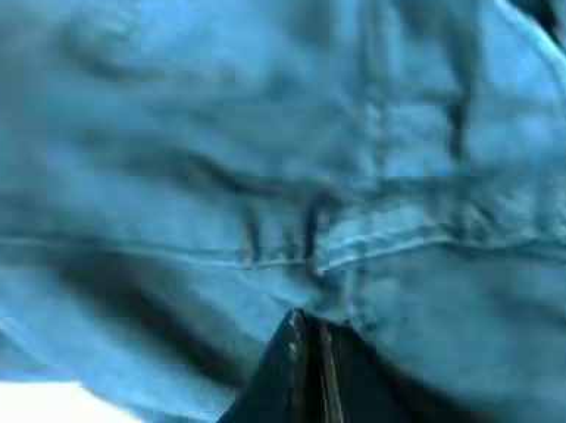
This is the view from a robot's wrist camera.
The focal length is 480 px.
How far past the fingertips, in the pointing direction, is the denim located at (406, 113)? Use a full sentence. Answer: The approach depth from the fingertips to the denim located at (406, 113) is about 32 millimetres.
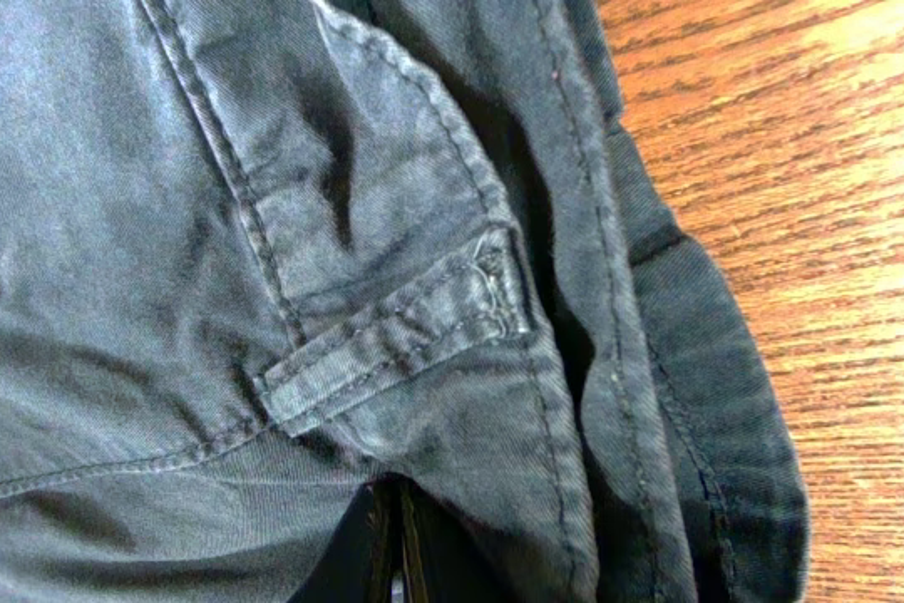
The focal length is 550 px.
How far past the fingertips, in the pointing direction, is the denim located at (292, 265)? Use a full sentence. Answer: The approach depth from the fingertips to the denim located at (292, 265) is about 11 millimetres.
